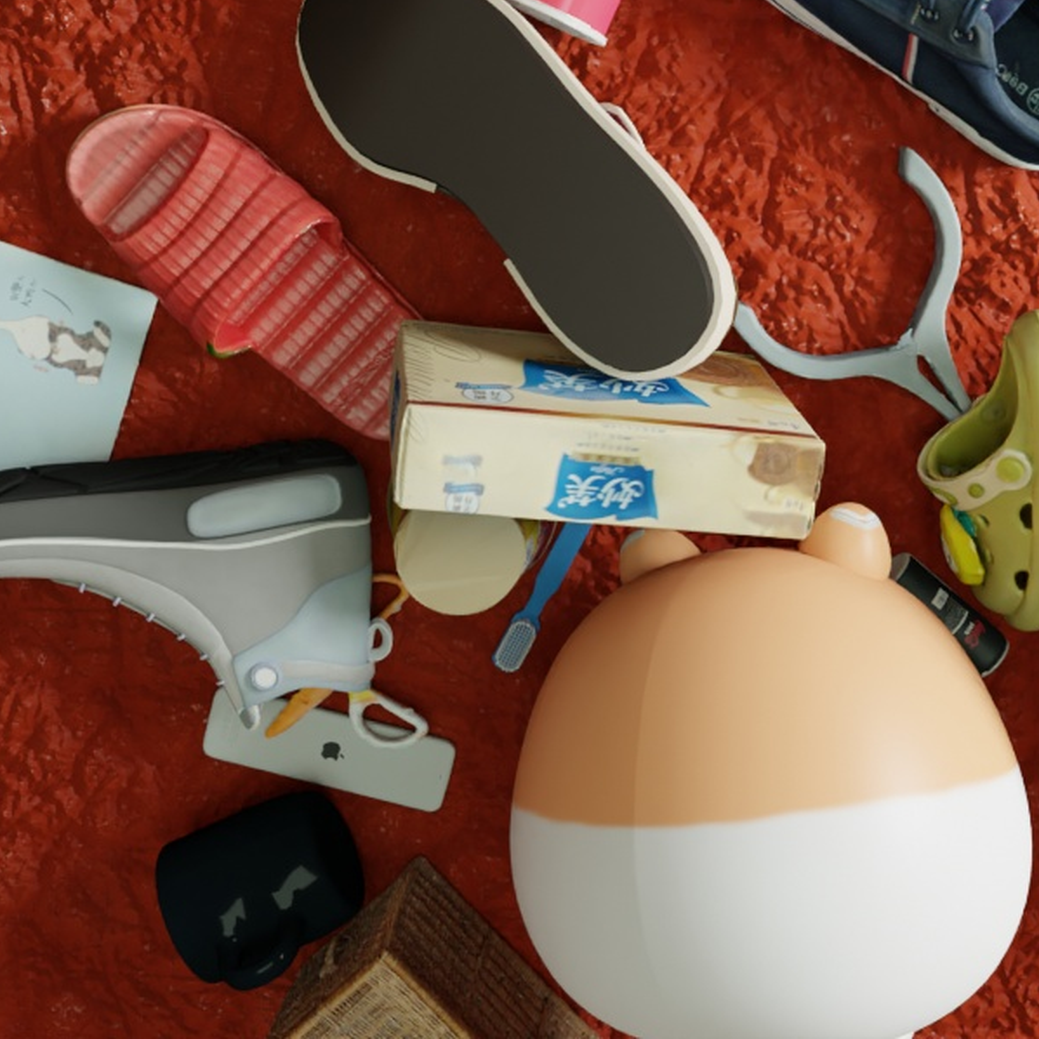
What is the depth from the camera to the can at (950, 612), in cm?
92.5
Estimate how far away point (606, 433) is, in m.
0.80
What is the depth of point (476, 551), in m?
0.82
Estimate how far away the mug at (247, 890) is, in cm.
90.6
